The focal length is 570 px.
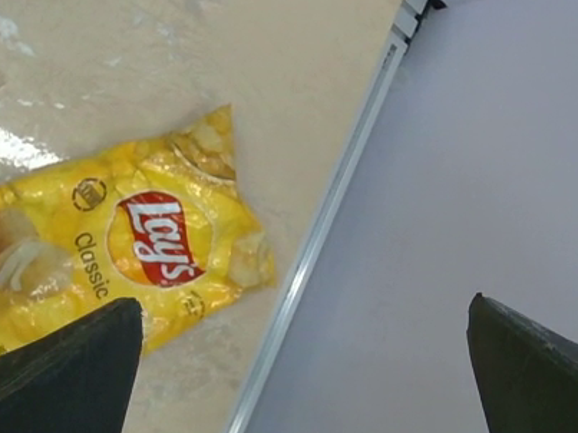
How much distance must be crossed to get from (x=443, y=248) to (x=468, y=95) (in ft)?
0.514

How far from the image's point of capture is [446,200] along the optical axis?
0.489m

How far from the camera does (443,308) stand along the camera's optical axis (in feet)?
1.448

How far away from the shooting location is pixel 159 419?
1.543 feet

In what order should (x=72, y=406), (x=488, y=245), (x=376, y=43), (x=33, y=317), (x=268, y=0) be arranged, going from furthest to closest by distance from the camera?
(x=376, y=43) → (x=268, y=0) → (x=488, y=245) → (x=33, y=317) → (x=72, y=406)

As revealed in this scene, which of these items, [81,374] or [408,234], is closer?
[81,374]

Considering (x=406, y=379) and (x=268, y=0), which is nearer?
(x=406, y=379)

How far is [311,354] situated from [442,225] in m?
0.173

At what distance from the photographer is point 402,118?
22.97 inches

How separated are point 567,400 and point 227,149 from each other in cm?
36.2

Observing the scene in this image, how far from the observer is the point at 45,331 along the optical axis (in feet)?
1.324

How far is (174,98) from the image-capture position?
454 millimetres

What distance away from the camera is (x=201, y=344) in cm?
48.5

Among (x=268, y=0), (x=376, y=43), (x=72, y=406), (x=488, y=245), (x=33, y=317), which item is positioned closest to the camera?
(x=72, y=406)

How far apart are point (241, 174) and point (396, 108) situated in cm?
20.3

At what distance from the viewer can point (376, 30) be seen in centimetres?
55.5

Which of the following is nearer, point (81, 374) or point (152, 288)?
point (81, 374)

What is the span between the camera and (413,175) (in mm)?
534

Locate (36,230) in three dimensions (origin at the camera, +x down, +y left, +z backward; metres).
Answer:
(0.009, 0.169, -0.383)

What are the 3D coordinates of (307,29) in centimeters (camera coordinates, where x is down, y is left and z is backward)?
(-16.8, -1.7, -51.3)

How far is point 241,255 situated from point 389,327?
140mm

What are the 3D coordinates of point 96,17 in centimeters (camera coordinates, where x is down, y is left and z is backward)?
(-14.4, 14.0, -41.9)

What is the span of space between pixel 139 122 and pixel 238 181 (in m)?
0.097
